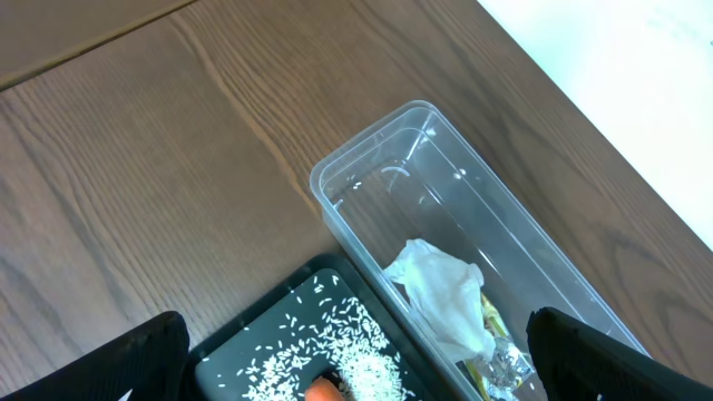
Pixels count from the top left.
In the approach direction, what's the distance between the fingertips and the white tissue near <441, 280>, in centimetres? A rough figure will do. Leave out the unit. 22
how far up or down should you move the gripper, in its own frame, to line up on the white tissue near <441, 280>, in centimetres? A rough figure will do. 16 down
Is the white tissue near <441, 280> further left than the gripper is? No
